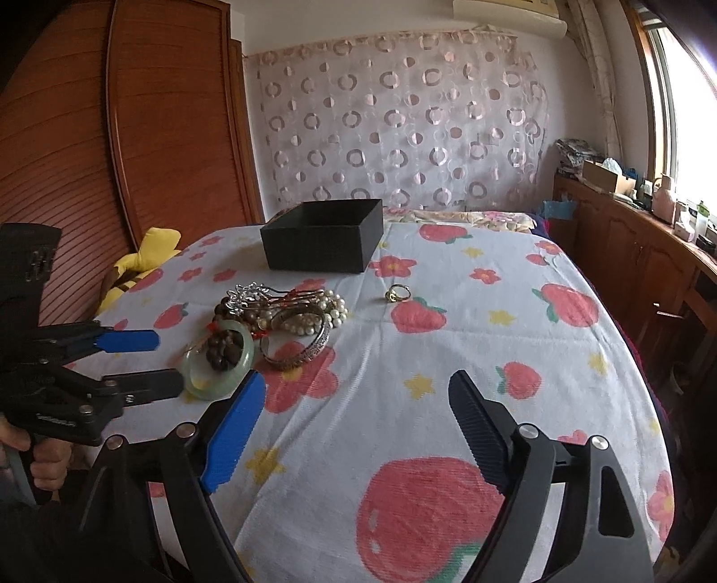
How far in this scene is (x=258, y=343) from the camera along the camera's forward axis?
22.9 cm

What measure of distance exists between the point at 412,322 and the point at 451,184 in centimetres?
203.3

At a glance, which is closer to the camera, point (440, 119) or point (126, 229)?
point (126, 229)

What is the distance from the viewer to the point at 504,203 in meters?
1.844

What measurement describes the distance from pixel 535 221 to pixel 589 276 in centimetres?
59.8

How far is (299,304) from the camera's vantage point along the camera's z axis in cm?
24.5

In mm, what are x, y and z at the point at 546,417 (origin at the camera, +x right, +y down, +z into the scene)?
(123, 75, 137)

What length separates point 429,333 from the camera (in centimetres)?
22.0

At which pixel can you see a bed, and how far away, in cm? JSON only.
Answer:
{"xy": [448, 341], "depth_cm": 21.0}

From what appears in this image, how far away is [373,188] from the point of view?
2.079 meters

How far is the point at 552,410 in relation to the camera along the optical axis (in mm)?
140

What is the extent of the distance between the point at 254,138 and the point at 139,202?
168.5 cm

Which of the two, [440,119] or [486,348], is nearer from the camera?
[486,348]

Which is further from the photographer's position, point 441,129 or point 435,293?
point 441,129

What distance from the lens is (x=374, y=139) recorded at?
1.848 m

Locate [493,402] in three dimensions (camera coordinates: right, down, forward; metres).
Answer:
(0.047, 0.035, 0.083)

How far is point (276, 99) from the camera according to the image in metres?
1.766

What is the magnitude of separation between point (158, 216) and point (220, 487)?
1.054 metres
